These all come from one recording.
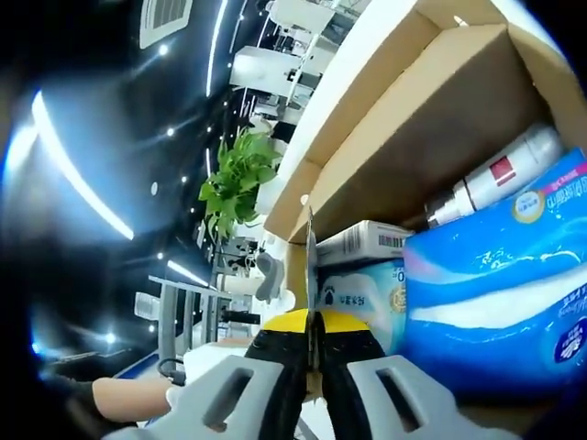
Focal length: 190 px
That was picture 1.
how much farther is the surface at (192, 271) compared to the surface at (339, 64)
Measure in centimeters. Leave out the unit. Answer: 363
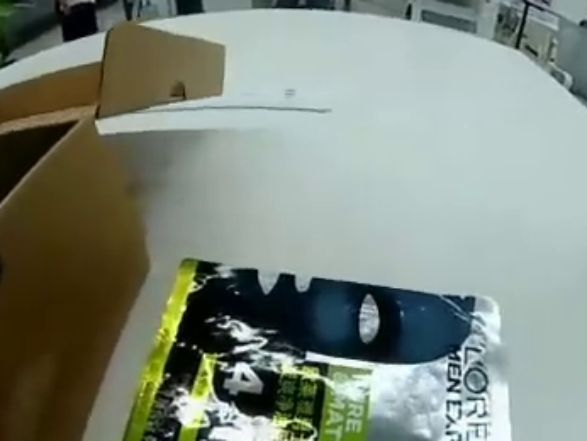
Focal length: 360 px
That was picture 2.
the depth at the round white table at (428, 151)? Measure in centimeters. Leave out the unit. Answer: 27
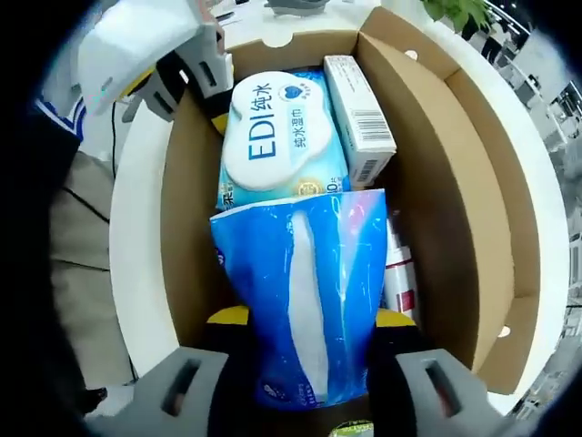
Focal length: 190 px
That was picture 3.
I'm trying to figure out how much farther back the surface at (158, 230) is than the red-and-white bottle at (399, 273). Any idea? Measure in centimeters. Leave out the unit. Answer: 4
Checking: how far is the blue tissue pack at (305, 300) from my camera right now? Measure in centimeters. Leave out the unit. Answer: 8
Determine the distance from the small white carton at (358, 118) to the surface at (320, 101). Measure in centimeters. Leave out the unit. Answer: 3
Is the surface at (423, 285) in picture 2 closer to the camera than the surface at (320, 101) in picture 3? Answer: no
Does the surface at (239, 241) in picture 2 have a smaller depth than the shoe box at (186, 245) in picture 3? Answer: no
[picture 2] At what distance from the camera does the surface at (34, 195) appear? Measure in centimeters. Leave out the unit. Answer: 9
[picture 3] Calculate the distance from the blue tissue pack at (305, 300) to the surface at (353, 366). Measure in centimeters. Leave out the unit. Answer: 4
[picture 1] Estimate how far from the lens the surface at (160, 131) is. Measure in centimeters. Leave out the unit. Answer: 210
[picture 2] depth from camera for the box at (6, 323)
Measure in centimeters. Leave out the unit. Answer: 8
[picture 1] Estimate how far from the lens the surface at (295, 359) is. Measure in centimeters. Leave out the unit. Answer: 6
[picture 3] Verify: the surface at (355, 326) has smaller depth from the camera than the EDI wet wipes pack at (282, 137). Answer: yes
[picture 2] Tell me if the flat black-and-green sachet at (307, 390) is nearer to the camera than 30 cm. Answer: yes
